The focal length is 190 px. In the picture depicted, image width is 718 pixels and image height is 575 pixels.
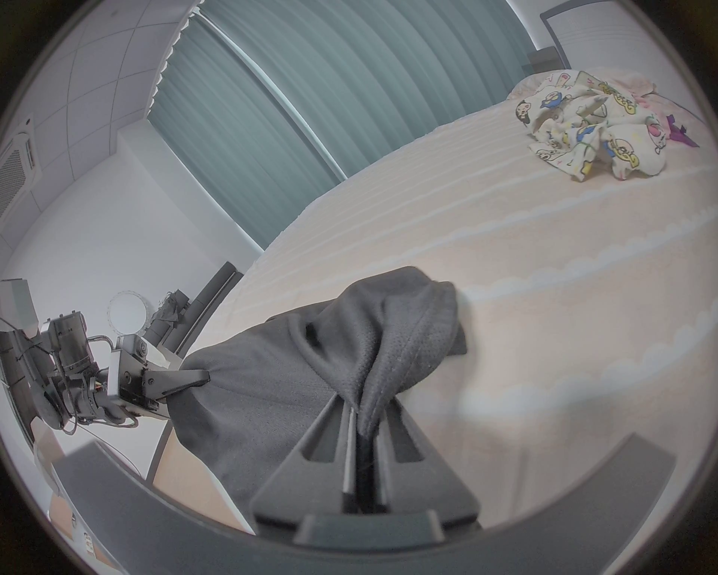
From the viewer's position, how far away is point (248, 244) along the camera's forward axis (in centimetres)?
231.4

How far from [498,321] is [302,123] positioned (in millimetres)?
1804

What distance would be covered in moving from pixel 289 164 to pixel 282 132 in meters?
0.30

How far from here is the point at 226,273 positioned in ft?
6.59

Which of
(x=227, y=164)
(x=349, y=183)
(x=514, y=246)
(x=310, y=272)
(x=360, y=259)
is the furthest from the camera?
(x=227, y=164)

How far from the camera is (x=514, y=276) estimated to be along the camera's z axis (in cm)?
11.8

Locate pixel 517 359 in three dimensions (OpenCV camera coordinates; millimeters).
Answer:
(89, 40, 86)

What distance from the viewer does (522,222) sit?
0.460 ft

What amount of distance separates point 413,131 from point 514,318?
1558mm

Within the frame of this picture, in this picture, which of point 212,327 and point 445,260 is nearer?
point 445,260

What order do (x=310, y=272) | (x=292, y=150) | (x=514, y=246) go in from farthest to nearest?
(x=292, y=150), (x=310, y=272), (x=514, y=246)

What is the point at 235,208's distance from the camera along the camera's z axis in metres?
2.01

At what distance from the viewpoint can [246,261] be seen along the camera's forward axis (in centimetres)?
229.4

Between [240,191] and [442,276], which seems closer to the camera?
[442,276]

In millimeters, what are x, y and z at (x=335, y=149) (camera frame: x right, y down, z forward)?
(-187, -1116, 1354)

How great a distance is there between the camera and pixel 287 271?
46.1cm

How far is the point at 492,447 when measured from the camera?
6.5cm

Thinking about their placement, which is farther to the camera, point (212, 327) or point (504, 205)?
point (212, 327)

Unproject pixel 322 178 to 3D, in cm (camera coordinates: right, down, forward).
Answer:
(-31.5, -97.2, 156.3)

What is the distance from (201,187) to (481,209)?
114.69 inches

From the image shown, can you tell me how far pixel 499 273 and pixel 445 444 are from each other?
122 millimetres

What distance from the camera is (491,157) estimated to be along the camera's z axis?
0.26m

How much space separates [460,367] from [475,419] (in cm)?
3.2
